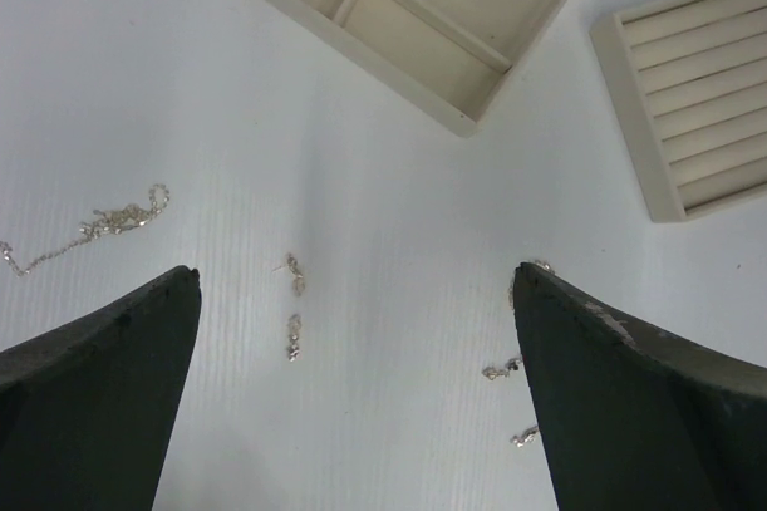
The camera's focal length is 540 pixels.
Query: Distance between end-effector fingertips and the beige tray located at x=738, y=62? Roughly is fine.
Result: 326 mm
